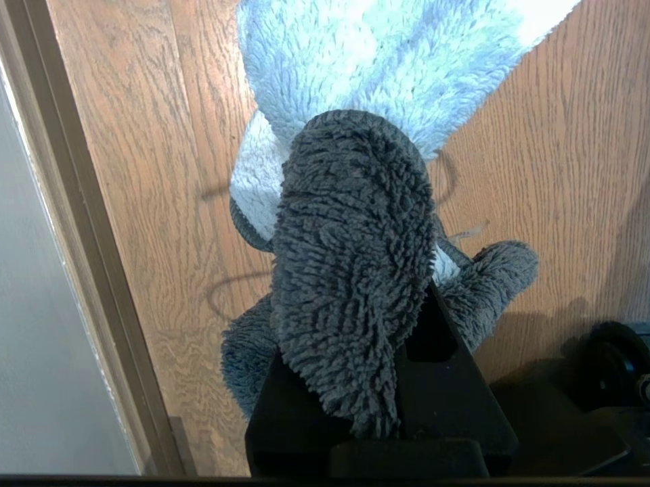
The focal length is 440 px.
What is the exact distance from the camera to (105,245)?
1.689 ft

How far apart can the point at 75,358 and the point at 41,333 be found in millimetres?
60

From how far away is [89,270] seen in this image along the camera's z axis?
0.480 meters

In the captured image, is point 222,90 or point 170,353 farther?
point 170,353

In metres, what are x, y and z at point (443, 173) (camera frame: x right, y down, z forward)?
(0.132, -0.078, 0.497)

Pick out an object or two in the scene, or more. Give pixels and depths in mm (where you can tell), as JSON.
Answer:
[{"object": "cloth", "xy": [352, 258]}, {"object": "black base wheel", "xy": [649, 365], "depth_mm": 452}]

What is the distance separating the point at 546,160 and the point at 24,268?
546 millimetres

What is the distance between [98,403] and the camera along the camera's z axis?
507 millimetres

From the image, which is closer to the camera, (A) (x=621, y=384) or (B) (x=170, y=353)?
(A) (x=621, y=384)

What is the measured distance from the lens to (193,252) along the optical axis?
53.9cm

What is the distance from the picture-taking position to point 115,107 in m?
0.475

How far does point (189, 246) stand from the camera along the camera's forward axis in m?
0.536

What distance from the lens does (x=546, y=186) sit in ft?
1.636

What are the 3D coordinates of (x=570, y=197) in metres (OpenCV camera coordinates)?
(0.279, -0.052, 0.503)

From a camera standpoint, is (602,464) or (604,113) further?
(604,113)

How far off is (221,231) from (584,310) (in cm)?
46.3

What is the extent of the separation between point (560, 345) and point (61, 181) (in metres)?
0.622

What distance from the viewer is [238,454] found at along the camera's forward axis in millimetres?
667
